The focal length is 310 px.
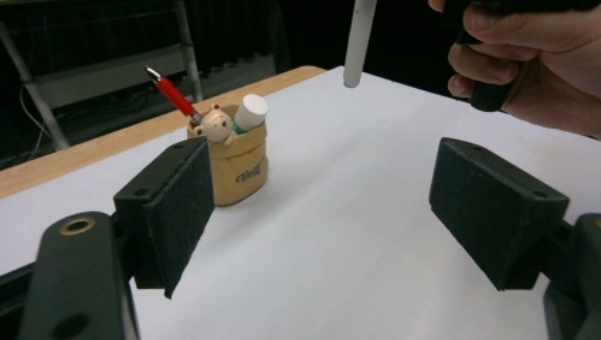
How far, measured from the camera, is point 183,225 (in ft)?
0.271

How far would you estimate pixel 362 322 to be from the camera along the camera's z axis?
0.734 ft

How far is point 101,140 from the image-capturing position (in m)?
0.452

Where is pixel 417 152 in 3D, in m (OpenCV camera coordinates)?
(0.152, -0.024, 0.400)

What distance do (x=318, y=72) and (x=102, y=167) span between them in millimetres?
462

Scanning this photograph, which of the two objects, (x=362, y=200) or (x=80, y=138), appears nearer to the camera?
(x=362, y=200)

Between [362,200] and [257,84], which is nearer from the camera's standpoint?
[362,200]

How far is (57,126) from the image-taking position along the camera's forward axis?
4.664 feet

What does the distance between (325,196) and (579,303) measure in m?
0.270

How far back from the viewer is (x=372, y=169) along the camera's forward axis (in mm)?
372

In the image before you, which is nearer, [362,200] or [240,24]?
[362,200]

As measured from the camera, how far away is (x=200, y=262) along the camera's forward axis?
26.5 cm

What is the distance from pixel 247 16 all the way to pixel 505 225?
260.6 cm

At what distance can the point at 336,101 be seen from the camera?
20.76 inches

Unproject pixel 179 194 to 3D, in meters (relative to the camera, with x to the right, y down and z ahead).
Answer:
(-0.031, 0.006, 0.080)

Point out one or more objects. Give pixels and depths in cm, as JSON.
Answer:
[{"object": "white-capped marker", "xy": [251, 112], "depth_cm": 27.9}, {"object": "red pen", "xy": [170, 92], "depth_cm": 28.1}]

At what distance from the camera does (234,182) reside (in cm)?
30.1

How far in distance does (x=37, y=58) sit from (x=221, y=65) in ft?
3.680
